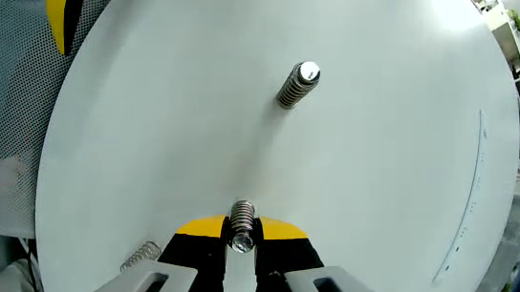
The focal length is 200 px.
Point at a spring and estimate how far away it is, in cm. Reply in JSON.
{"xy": [303, 77], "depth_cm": 10.1}
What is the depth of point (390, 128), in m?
0.15
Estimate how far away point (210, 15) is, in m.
0.17
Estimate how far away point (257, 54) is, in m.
0.17
